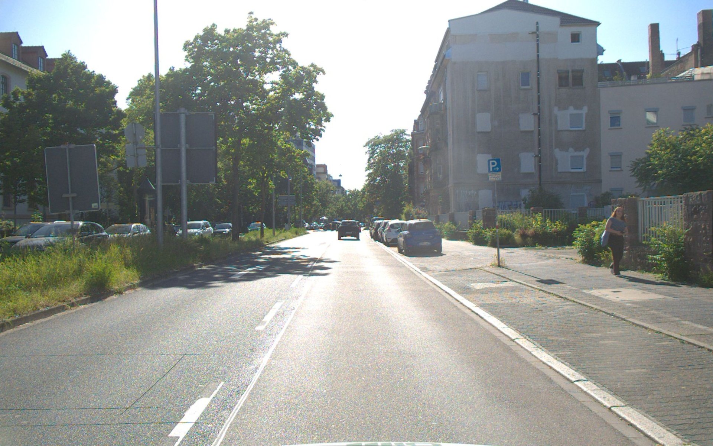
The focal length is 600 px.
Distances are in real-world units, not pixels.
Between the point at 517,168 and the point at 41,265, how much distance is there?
49.0 m

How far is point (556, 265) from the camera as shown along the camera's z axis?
17.8 metres

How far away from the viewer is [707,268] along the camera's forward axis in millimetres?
12327

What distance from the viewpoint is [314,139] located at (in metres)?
31.2

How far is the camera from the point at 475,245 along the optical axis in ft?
102

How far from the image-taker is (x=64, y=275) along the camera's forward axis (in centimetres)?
1118

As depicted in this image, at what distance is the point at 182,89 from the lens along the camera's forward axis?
29475mm

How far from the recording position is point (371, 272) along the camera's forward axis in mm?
18057

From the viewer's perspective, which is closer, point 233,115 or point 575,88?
point 233,115

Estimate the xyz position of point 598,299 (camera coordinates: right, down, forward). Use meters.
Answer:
(4.25, 1.37, 10.82)

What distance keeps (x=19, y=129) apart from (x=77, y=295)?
27.7 m

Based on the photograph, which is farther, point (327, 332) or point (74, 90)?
point (74, 90)

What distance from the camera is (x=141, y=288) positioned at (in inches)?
540

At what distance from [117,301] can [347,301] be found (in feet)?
14.4

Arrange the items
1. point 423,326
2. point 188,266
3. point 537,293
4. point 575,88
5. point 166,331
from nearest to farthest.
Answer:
point 166,331
point 423,326
point 537,293
point 188,266
point 575,88

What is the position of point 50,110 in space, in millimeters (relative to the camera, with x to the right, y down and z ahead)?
(-19149, -6385, 36840)

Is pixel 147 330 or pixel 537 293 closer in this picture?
pixel 147 330

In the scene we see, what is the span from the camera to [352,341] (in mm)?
7689

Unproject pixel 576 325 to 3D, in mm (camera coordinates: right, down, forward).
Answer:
(3109, 1466, 8721)

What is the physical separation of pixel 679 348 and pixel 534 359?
5.65ft

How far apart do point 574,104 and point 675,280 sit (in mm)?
45172

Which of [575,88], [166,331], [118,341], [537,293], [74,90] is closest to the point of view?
[118,341]

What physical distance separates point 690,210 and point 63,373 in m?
12.4
